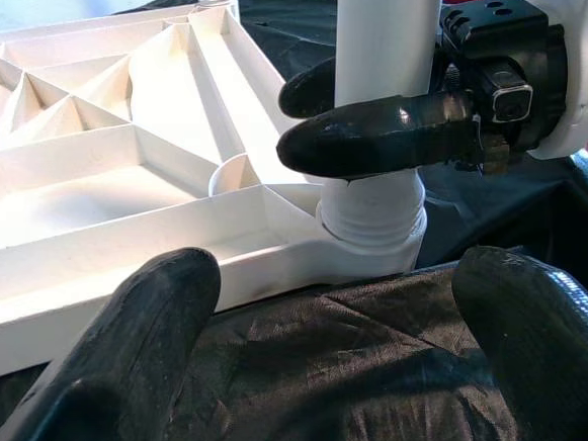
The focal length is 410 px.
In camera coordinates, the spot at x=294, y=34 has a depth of 46 cm.
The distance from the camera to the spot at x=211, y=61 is 38 cm.
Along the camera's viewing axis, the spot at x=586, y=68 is 12 cm out.
